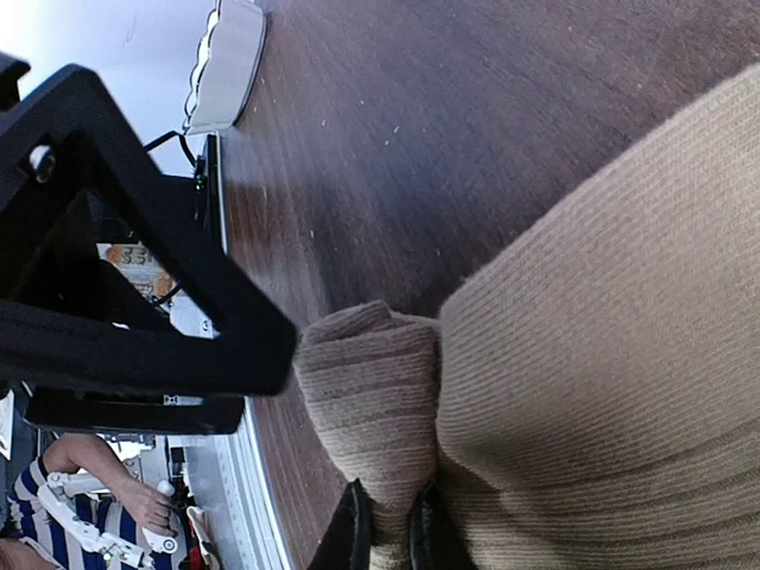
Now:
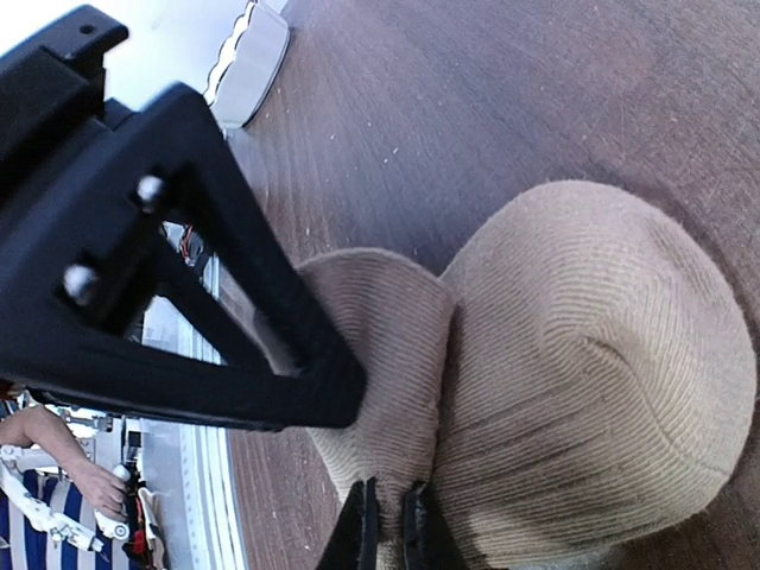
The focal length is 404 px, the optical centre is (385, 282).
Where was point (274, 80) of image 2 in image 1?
[257, 71]
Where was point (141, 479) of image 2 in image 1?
[190, 494]
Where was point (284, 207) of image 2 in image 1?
[284, 208]
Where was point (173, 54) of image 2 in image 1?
[153, 63]
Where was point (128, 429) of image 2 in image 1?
[171, 445]
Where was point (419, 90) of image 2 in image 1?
[414, 54]
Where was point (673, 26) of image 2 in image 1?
out of view
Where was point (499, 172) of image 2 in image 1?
[531, 143]
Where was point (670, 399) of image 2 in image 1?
out of view
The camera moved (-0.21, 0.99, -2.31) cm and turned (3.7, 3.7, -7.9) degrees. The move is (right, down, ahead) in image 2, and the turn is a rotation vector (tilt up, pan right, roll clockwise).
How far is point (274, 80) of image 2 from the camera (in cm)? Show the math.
Same point in image 1: (257, 71)
Lens distortion: too large to triangulate
Depth by eye ≈ 30.9 cm
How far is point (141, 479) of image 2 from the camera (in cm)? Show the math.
Same point in image 1: (190, 494)
Lens distortion: too large to triangulate
Depth by eye ≈ 55.9 cm
